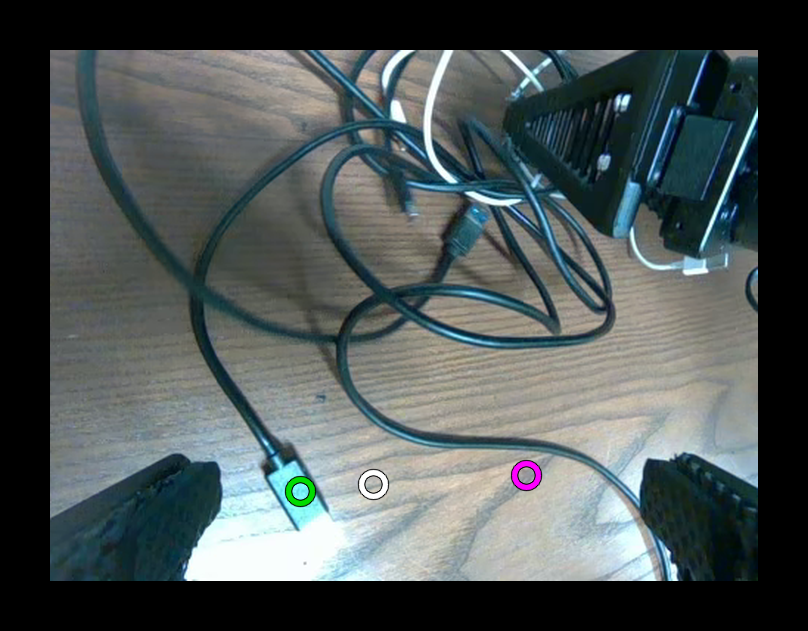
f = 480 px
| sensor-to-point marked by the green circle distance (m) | 0.203 |
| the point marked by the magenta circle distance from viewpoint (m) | 0.261 |
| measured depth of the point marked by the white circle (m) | 0.221 |
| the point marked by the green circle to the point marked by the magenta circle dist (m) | 0.127 |
